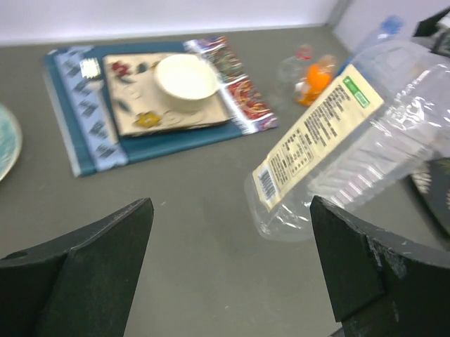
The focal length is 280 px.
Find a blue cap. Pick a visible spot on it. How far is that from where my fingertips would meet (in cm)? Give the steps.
Where the fingertips would meet: pixel (230, 204), depth ≈ 14.9 cm
Blue cap: pixel (392, 24), depth ≈ 51.8 cm
Ahead = object depth - fingertip depth = 51.8 - 14.9 = 36.9 cm
Right of the fingertips ≈ 31.2 cm
Down from the fingertips ≈ -29.6 cm
Total distance = √(ahead² + right² + down²) = √(36.9² + 31.2² + (-29.6)²) = 56.7 cm
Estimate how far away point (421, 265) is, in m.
0.062
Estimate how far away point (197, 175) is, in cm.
48.9
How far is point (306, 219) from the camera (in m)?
0.265
